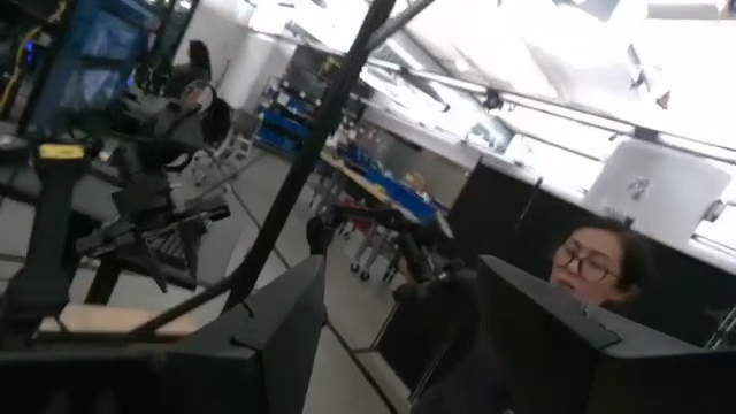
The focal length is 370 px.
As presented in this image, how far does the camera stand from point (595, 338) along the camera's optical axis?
61 millimetres

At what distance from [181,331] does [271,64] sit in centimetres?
445.8

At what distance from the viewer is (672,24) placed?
7.737 ft

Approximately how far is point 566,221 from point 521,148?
2.458 metres

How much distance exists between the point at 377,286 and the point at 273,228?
3.530 metres

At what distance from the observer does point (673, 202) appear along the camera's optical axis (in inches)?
106.94

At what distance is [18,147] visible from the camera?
38.06 inches

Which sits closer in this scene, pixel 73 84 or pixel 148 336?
pixel 148 336

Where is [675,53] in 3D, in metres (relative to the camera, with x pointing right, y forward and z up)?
(2.137, 2.582, 1.102)

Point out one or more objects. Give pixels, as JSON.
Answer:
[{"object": "person", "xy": [592, 259]}]

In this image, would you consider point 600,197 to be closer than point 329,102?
No

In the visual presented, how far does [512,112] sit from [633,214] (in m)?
2.064

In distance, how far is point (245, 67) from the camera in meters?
4.623

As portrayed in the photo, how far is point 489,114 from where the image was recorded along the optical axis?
4665mm

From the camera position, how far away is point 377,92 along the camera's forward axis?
529.2 centimetres

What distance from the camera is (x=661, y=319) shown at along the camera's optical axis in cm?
188.0

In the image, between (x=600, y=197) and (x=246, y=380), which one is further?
(x=600, y=197)

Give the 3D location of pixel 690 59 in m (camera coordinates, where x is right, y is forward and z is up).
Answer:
(2.207, 2.543, 1.045)
